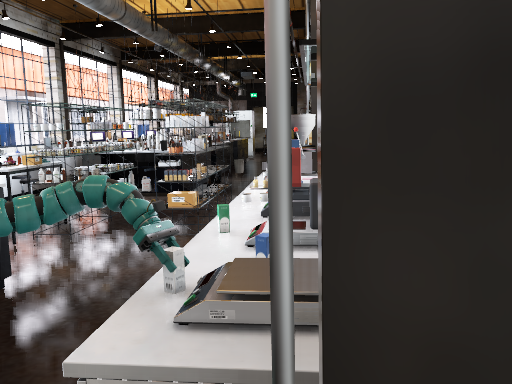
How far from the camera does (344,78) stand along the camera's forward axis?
0.399 m

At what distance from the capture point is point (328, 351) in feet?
1.426

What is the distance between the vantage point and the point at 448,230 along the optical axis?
1.334 ft

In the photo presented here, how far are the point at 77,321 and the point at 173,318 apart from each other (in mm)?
2615

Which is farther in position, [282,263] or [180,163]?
[180,163]

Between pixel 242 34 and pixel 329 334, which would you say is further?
pixel 242 34

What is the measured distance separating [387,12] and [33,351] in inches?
122.37

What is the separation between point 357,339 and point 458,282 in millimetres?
104

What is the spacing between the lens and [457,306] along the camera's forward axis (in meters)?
0.415

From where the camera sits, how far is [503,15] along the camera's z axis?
0.378 meters

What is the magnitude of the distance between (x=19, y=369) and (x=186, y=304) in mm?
2185

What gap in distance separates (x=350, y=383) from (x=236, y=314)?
0.544m

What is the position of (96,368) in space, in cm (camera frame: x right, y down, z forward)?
(-28.5, 31.6, 83.5)

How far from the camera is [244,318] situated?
959mm

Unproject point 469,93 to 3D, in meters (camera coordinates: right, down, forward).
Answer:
(0.178, -0.082, 0.389)

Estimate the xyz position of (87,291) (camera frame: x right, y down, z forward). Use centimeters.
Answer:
(-142.0, 83.9, 393.3)

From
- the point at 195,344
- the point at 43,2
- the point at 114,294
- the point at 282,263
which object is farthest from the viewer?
the point at 43,2

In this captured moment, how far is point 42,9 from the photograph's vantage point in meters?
11.411

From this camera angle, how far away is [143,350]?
0.879 m

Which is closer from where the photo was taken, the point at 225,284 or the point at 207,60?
the point at 225,284

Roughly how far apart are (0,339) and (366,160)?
131.37 inches

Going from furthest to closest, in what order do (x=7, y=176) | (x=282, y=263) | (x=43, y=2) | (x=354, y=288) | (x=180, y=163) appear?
(x=43, y=2), (x=180, y=163), (x=7, y=176), (x=354, y=288), (x=282, y=263)

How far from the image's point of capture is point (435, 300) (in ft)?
1.367
